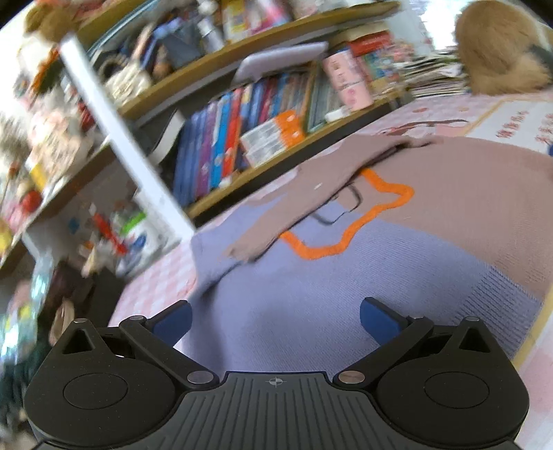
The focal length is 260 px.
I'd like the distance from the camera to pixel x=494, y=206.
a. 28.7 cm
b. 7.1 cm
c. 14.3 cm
c

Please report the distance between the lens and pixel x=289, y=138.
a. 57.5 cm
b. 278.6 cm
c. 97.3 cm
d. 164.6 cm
a

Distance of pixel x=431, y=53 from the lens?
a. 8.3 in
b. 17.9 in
b

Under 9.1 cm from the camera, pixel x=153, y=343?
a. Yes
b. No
a

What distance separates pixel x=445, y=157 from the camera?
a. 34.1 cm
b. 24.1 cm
b

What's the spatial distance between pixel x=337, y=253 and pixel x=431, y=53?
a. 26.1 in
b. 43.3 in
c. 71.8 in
a

